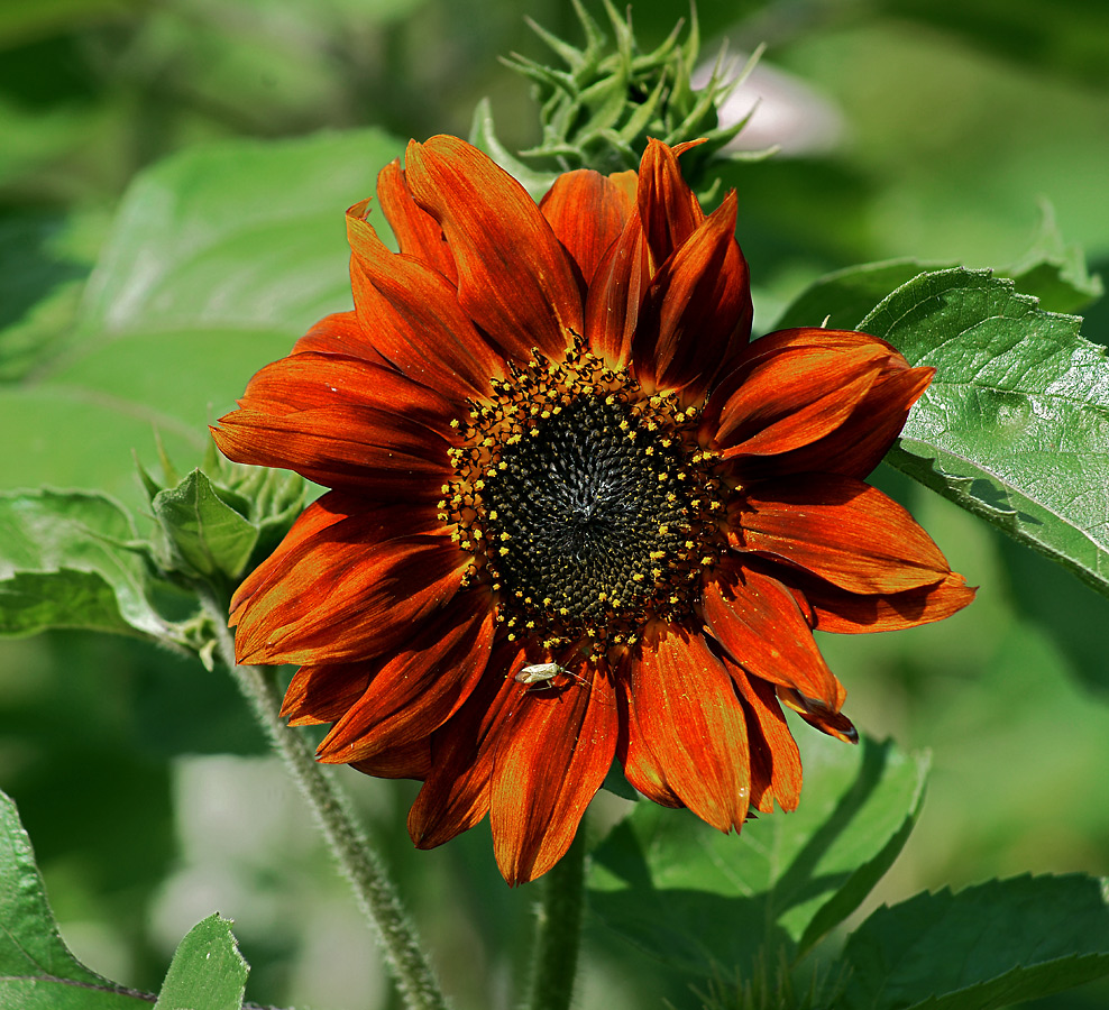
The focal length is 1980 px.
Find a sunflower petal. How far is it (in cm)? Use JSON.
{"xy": [497, 248], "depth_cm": 29.5}
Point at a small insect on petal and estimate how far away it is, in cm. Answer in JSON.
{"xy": [544, 676], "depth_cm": 30.0}
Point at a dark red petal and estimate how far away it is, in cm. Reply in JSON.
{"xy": [342, 425], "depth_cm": 29.4}
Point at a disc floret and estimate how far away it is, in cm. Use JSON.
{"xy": [585, 503], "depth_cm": 31.5}
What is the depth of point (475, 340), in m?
0.30
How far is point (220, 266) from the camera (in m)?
0.45
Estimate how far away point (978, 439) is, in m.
0.29
